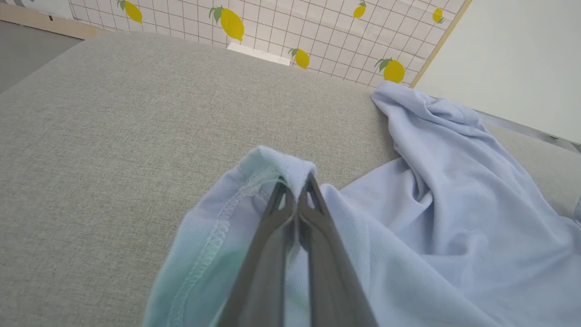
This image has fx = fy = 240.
Input: distance camera the spot at pixel 459,88
(Unit: mm)
Output: 1102
Input: Length of the straight line joining the spot at pixel 294,117 and the spot at pixel 459,88 in mm?
Output: 1160
Input: Camera-wise, the spot at pixel 529,267 or the spot at pixel 552,124, which is closer?
Output: spot at pixel 529,267
